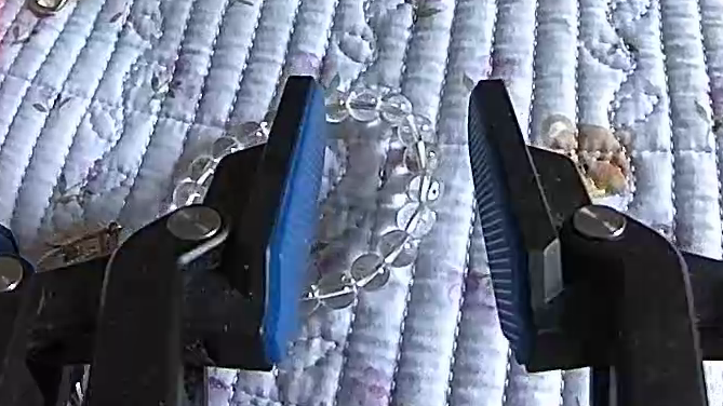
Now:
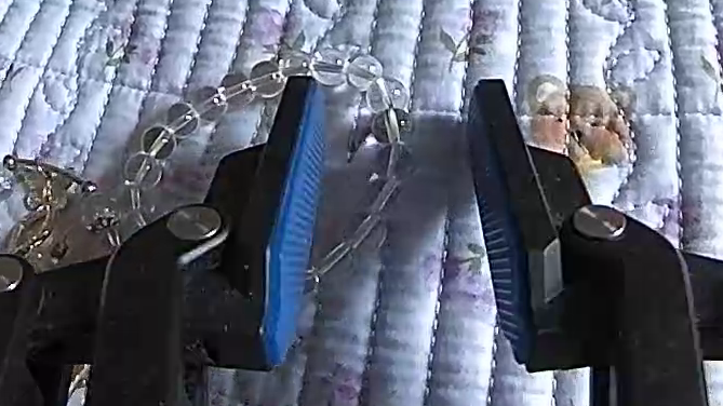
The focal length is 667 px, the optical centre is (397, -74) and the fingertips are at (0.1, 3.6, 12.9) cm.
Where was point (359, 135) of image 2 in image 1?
[390, 165]
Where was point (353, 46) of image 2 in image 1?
[385, 88]
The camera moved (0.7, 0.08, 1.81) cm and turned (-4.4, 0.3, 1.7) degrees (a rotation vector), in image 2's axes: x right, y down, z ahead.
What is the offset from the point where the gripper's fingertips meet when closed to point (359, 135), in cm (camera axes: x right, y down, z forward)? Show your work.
In image 1: (390, 165)
Lens distortion: small
Corrected for the turn = (390, 165) rotated by (4.4, -0.3, -1.7) degrees = (393, 109)
Parallax in x = 393 - 359 = 34 px
Pixels from centre = 393 - 397 = -4 px
Depth = (focal length * move right - pixels from centre * move ahead) / parallax = (667 * 0.7 - (-4) * 1.81) / 34 = (466.9 - (-7.24)) / 34 = 474.14 / 34 = 13.9 cm
Right of the camera = (x - centre x) * depth / focal length = (359 - 397) * 13.9 / 667 = -0.8 cm
Down from the camera = (y - centre y) * depth / focal length = (135 - (-74)) * 13.9 / 667 = 4.4 cm
From the fingertips = (right, down, depth) - fingertips = (-0.8, 4.4, 13.9) - (0.1, 3.6, 12.9) = (-0.9, 0.8, 1.0) cm
Would closing now pinch that exact spot? maybe
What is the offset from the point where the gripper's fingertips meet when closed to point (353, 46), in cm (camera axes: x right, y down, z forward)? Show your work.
In image 1: (385, 88)
Lens distortion: small
Corrected for the turn = (385, 88) rotated by (4.4, -0.3, -1.7) degrees = (386, 35)
Parallax in x = 386 - 353 = 33 px
Pixels from centre = 386 - 397 = -11 px
Depth = (focal length * move right - pixels from centre * move ahead) / parallax = (667 * 0.7 - (-11) * 1.81) / 33 = (466.9 - (-19.91)) / 33 = 486.81 / 33 = 14.8 cm
Right of the camera = (x - centre x) * depth / focal length = (353 - 397) * 14.8 / 667 = -1.0 cm
Down from the camera = (y - centre y) * depth / focal length = (46 - (-74)) * 14.8 / 667 = 2.7 cm
From the fingertips = (right, down, depth) - fingertips = (-1.0, 2.7, 14.8) - (0.1, 3.6, 12.9) = (-1.1, -0.9, 1.9) cm
Would closing now pinch that exact spot? no
